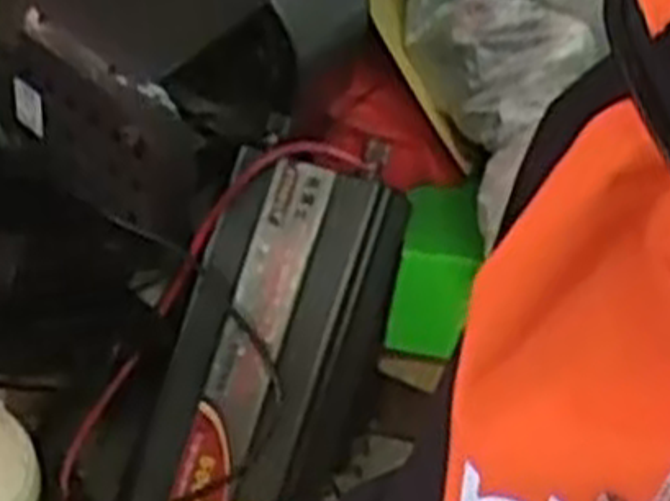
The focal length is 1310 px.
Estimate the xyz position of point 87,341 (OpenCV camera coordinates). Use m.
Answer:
(-0.265, 0.097, 1.401)

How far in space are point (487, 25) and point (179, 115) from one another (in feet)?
1.269

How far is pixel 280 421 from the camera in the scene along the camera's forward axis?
54.77 inches

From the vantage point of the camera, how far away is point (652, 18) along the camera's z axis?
25.1 centimetres

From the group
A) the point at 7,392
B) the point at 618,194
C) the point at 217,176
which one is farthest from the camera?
the point at 217,176

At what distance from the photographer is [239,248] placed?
145.5 cm

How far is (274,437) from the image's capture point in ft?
4.548

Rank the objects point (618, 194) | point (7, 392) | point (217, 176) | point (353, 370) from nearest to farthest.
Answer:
point (618, 194) → point (7, 392) → point (353, 370) → point (217, 176)

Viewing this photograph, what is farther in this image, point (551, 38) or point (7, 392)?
point (551, 38)

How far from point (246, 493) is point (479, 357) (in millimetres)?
1158

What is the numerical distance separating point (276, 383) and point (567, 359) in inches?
44.95

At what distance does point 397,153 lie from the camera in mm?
1504

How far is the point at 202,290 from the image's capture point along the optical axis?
57.56 inches

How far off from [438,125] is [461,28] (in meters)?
0.127

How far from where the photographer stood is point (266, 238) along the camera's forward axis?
144.4 cm

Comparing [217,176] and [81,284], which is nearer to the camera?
[81,284]

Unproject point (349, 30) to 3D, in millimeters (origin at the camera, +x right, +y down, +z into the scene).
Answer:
(19, -281, 1676)

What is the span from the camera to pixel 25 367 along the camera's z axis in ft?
4.405

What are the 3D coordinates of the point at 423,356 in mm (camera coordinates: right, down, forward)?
(104, 124, 1551)

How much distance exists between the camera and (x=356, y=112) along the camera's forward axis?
5.754ft

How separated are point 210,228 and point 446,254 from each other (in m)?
0.280

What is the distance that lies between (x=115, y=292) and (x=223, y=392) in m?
0.159

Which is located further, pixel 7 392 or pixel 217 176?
pixel 217 176
